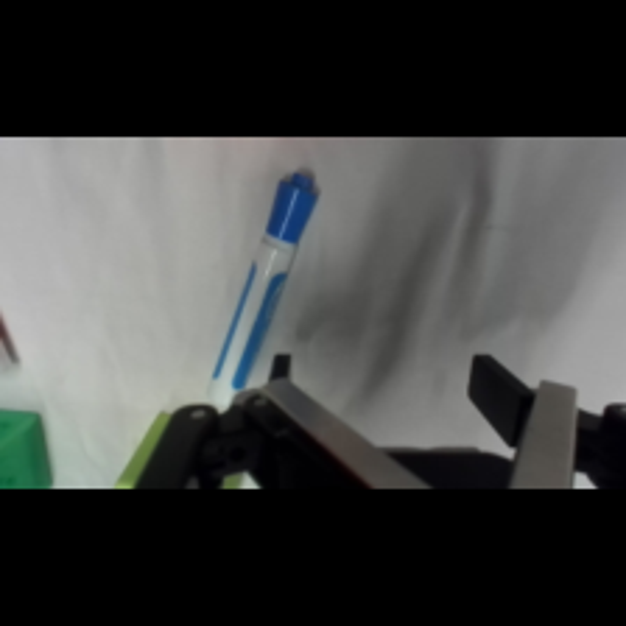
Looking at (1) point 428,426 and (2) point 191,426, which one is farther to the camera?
(1) point 428,426

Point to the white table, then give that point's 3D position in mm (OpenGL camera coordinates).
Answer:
[462, 224], at (73, 46, -167)

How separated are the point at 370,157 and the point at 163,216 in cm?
10.1

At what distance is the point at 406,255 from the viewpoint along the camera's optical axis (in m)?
0.17

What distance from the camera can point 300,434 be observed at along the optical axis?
88mm

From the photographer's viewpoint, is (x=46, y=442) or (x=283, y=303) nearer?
(x=283, y=303)

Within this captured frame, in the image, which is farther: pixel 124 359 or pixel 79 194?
pixel 124 359

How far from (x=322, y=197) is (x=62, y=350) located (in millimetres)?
162

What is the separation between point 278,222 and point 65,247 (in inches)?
4.21

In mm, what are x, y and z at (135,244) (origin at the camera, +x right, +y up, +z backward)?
(-88, 36, -166)

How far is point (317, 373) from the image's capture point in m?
0.19

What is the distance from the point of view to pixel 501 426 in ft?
0.41

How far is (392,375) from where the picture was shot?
0.640 ft

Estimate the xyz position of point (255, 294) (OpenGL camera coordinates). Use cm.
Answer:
(-2.8, 1.1, -16.1)

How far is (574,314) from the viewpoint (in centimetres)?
18.5

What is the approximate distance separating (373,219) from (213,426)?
119 mm

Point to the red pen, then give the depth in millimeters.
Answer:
[6, 339], 181 millimeters

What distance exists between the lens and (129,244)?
16.6cm

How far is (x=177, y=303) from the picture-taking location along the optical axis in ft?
0.58
